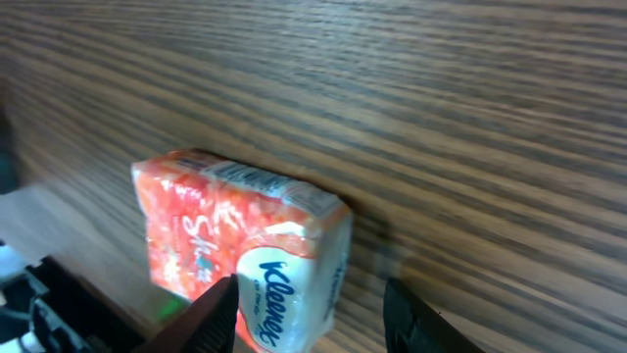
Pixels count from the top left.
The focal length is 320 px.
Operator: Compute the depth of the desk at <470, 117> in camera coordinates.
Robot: roughly 73 mm
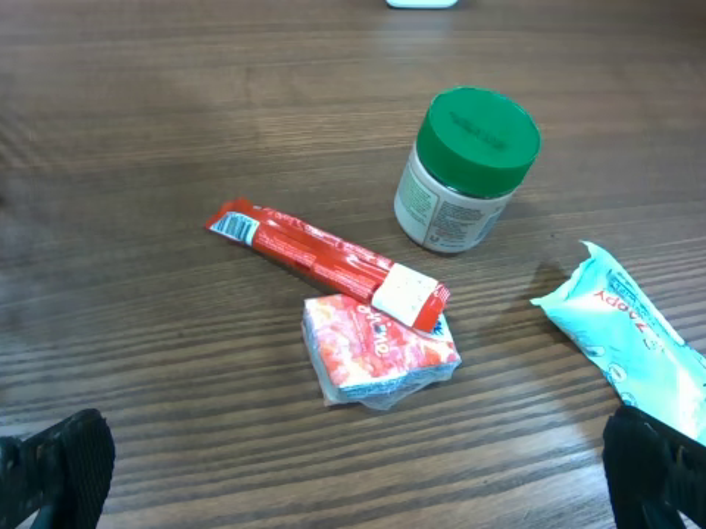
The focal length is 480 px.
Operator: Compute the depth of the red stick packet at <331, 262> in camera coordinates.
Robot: roughly 263 mm
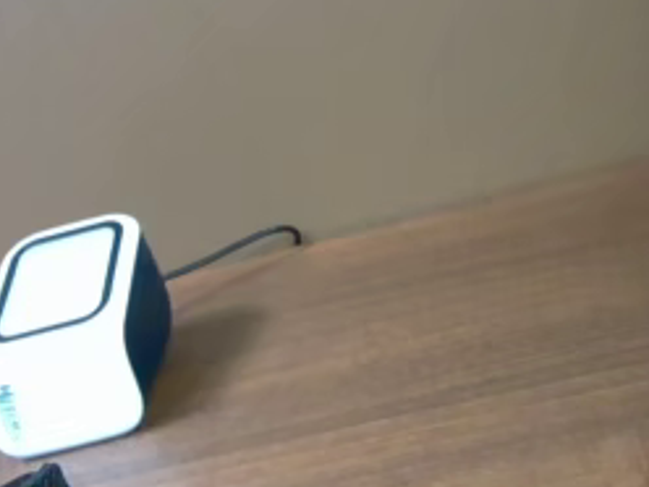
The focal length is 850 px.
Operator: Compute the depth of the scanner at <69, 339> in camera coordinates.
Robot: roughly 489 mm
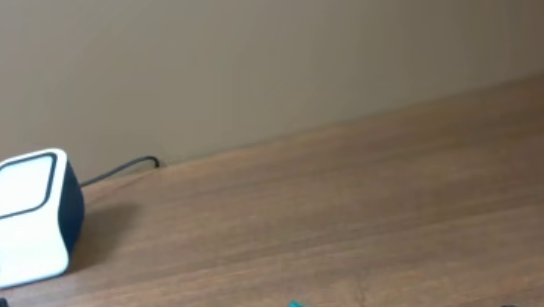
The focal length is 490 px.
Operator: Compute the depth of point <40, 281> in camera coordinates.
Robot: roughly 461 mm
